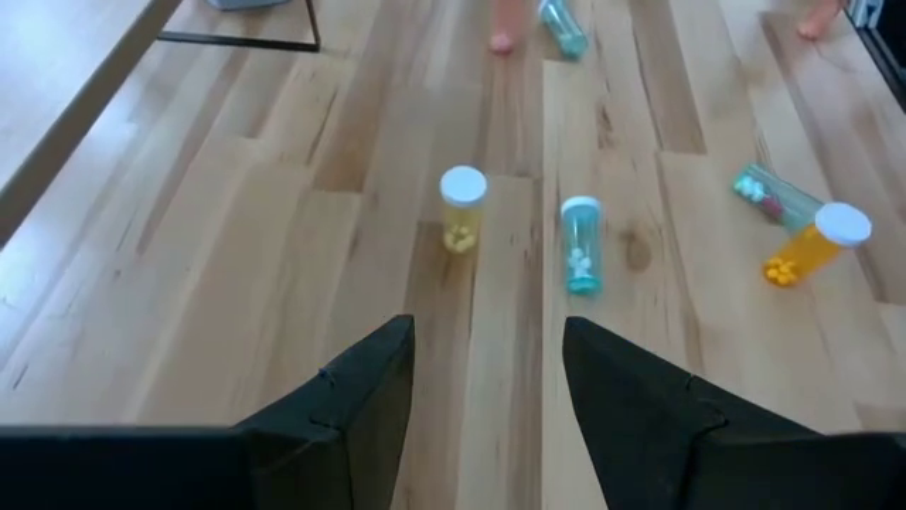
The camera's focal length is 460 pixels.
Before grasping the teal bottle at x=564, y=37, what lateral and vertical alignment move is needed, in centimetres? A rough figure will do. Tell me briefly. -> Adjust 9 centimetres to the right and 10 centimetres up.
How much reach is still needed along the approach axis to get level with the teal bottle at x=564, y=37, in centimetres? A rough figure will do. Tell me briefly. -> About 37 centimetres, forward only.
how much left or right till im lined up with the orange medicine bottle at x=838, y=231
Measure in centimetres. A rough figure will do. Tell me briefly. -> 21 centimetres to the right to line up with the orange medicine bottle at x=838, y=231.
I need the approach-axis distance from the fingertips to the orange medicine bottle at x=838, y=231. Measure in centimetres. A rough figure will do. Tell me briefly. -> 15 centimetres along the approach axis.
